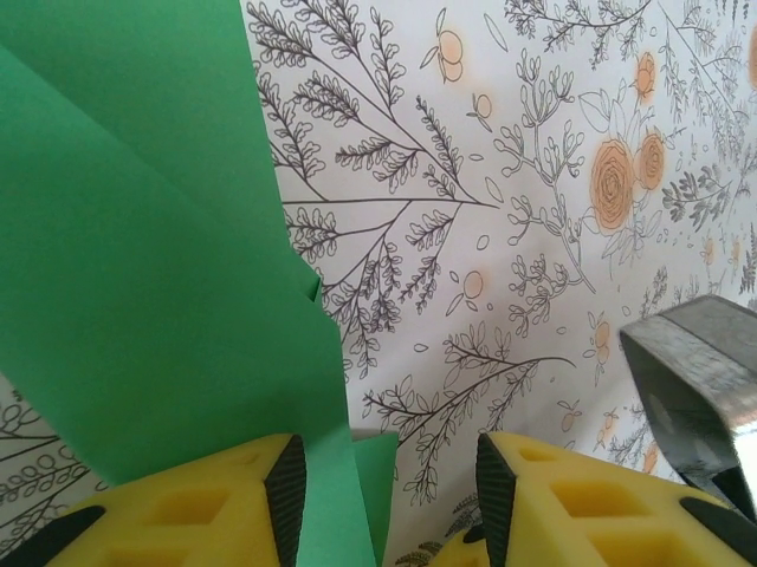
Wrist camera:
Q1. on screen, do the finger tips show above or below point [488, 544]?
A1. The finger tips appear above point [488, 544] in the image.

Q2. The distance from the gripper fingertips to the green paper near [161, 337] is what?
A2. The green paper near [161, 337] is 4.9 cm away.

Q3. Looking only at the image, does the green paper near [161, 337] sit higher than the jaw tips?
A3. Yes.

